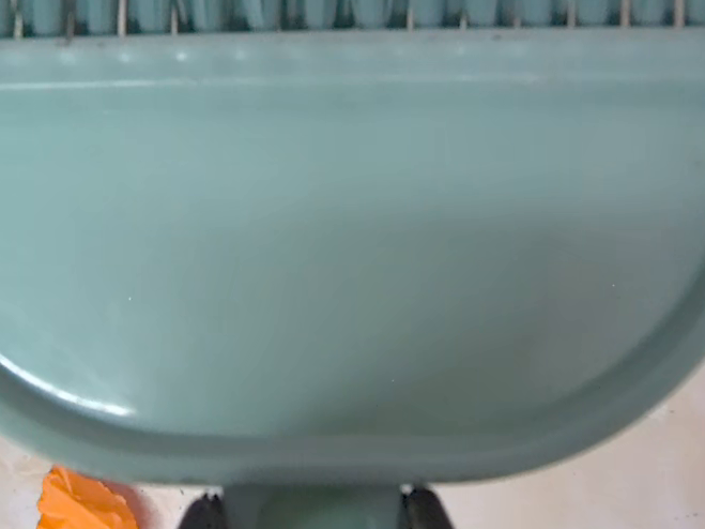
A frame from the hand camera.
Work out how far the teal brush at (306,235) is from the camera's viewpoint.
0.089 metres, roughly.
please estimate depth for the surface at (109,85)
Close to 0.084 metres.
How far off is the surface at (336,77) from whoever took this picture?
0.084 metres or so.
